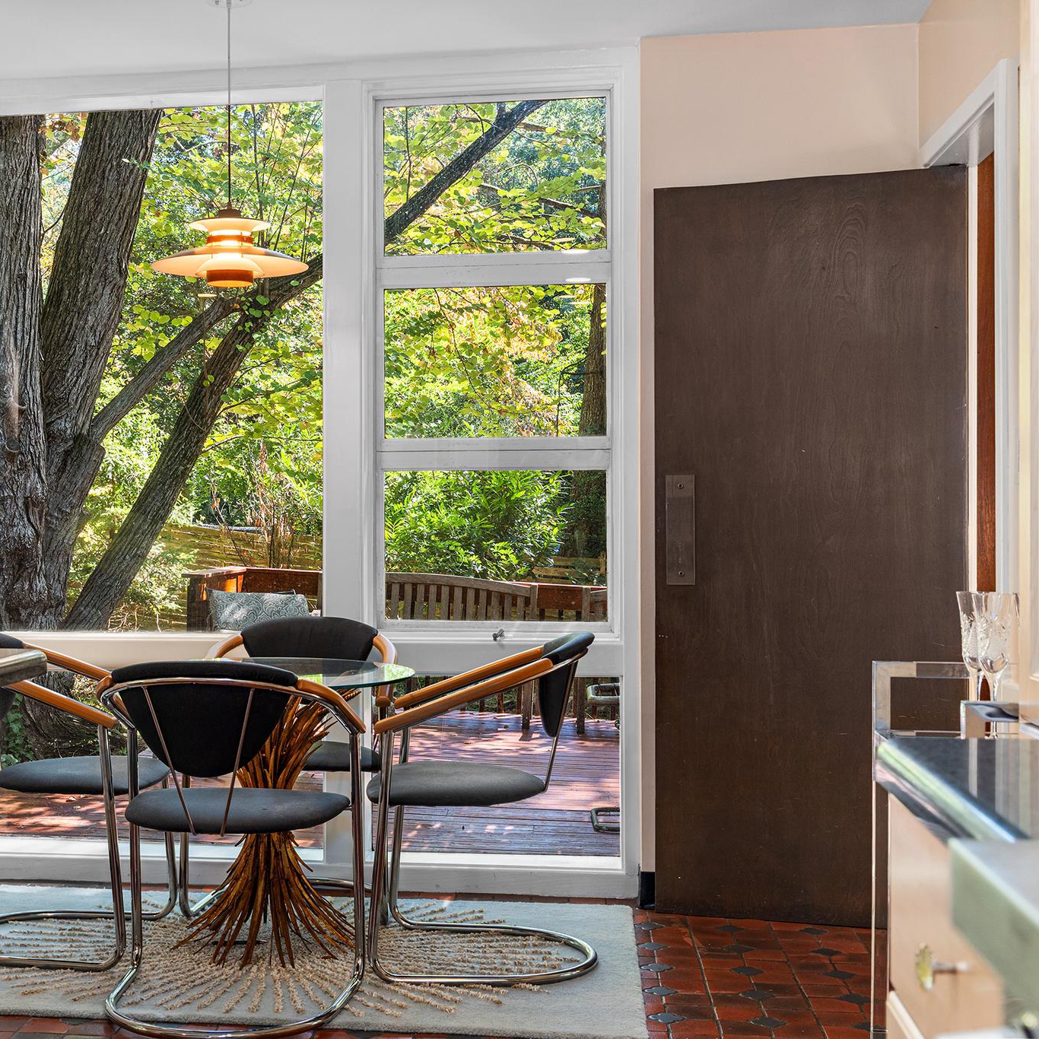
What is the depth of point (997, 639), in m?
2.284
